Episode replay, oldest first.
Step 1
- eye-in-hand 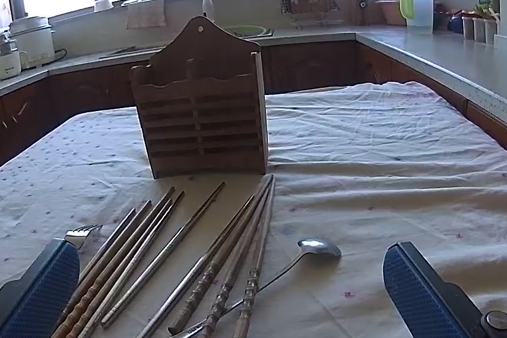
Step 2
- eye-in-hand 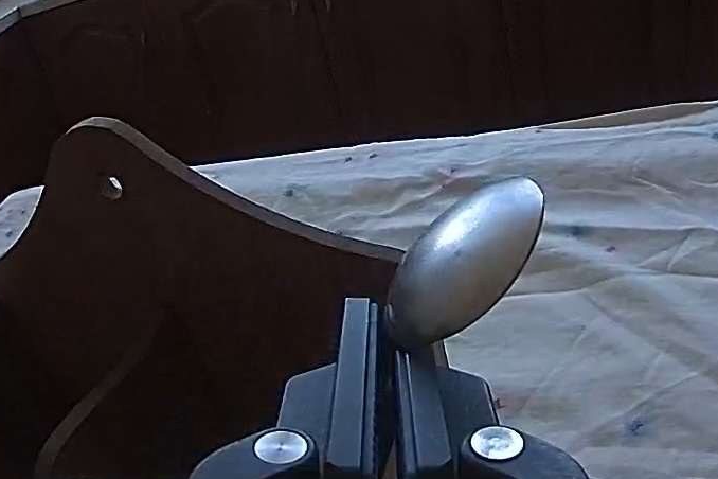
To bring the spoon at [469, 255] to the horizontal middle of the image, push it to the left.
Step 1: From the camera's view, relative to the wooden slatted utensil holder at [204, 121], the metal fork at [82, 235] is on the left.
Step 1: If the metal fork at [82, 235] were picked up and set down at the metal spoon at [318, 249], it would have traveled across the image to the right.
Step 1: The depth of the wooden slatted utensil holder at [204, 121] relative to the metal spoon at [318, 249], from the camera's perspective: farther.
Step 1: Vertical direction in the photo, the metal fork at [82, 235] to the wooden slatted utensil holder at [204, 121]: up.
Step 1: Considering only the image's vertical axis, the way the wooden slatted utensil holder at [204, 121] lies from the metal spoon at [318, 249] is up.
